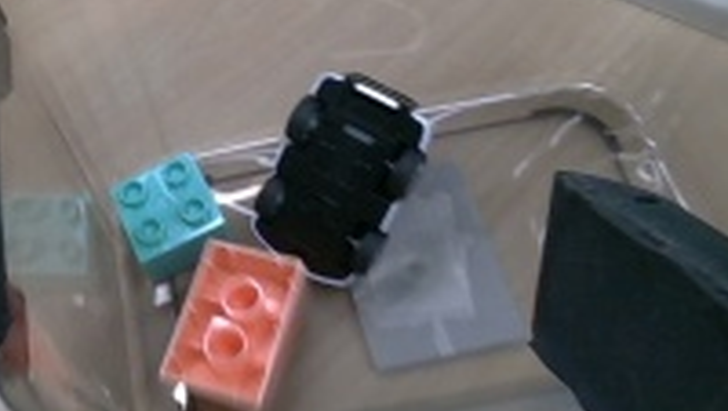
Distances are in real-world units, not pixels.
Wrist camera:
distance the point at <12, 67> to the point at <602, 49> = 234 millimetres
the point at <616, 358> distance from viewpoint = 93 millimetres
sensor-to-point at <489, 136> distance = 310 millimetres
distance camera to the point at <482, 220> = 291 millimetres
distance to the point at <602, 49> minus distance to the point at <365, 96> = 87 millimetres
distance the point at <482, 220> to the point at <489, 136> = 36 millimetres
